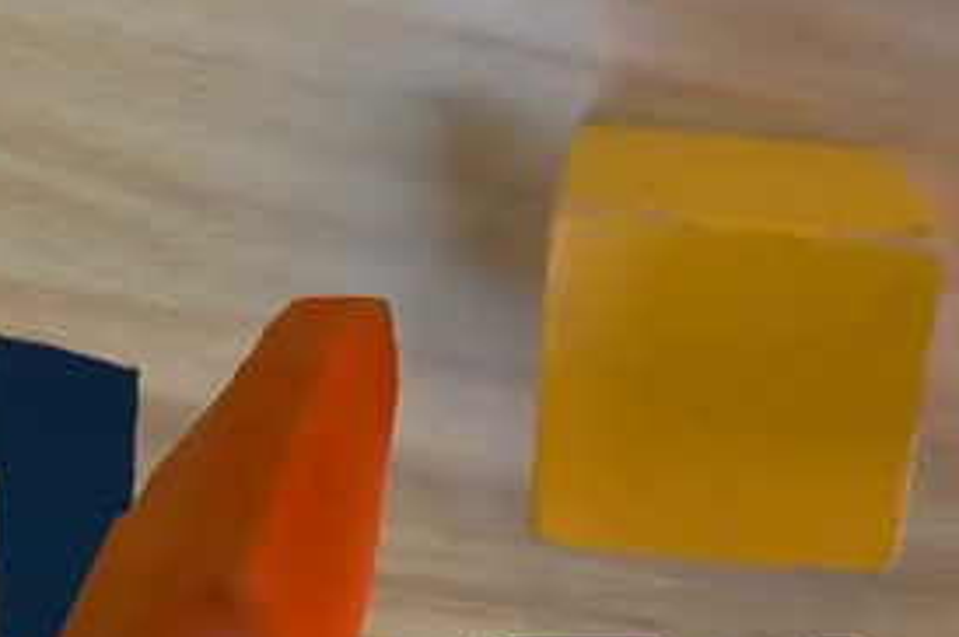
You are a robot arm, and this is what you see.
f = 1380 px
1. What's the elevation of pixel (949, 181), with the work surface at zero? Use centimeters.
Approximately 0.0 cm
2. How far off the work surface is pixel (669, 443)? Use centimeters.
Approximately 4.2 cm
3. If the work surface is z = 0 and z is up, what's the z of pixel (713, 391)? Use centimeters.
Approximately 4.2 cm
